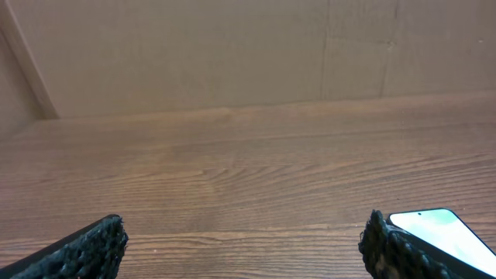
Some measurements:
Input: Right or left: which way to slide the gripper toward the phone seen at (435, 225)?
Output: right
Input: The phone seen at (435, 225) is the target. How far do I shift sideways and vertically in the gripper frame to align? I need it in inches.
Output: right by 8.0 and down by 5.1
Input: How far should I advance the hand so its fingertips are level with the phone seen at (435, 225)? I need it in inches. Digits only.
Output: 5.2
